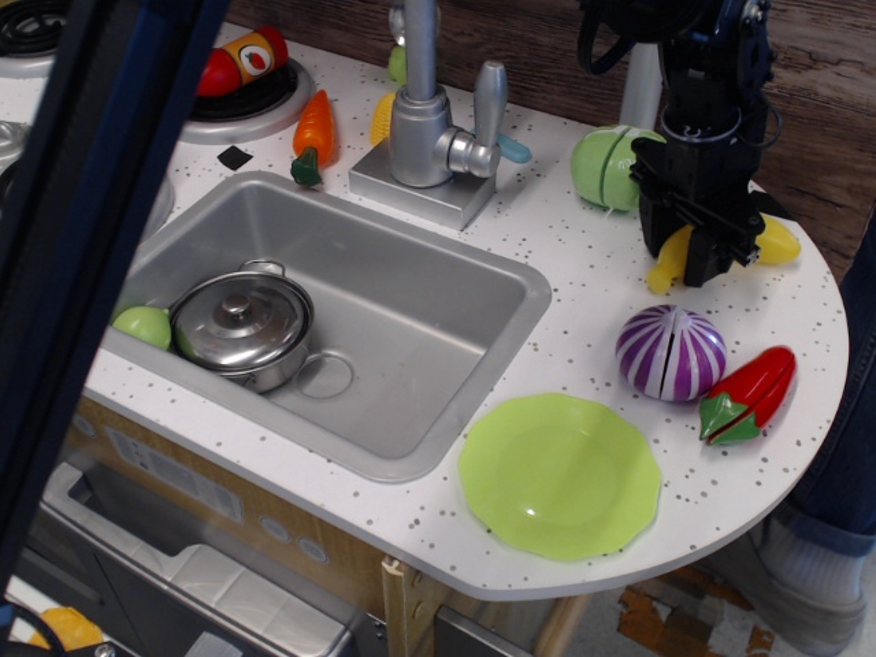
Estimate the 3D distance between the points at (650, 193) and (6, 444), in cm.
40.5
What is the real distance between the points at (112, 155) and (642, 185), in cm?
39.3
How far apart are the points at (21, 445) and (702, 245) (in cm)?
38.8
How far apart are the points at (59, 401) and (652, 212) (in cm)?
40.0
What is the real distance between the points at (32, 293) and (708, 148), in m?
0.36
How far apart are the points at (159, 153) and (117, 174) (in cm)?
1.0
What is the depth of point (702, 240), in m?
0.47
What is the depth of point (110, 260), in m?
0.17
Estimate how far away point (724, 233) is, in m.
0.46
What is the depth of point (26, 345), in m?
0.16
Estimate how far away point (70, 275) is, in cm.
16.1
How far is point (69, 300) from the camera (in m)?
0.16
